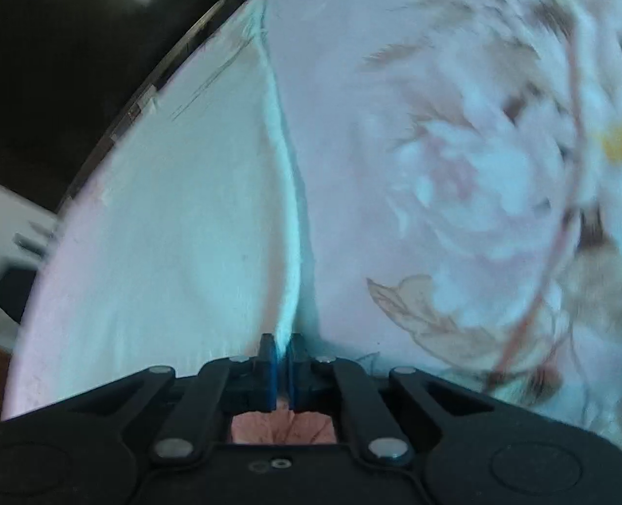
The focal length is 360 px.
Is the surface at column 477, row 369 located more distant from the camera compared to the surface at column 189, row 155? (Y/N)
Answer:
N.
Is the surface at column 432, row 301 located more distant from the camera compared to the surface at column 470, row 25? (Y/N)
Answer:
N.
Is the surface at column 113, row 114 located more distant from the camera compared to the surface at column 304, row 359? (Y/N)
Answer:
Y.
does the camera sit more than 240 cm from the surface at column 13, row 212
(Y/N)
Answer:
N.
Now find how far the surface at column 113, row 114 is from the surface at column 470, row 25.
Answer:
~116.9 cm.
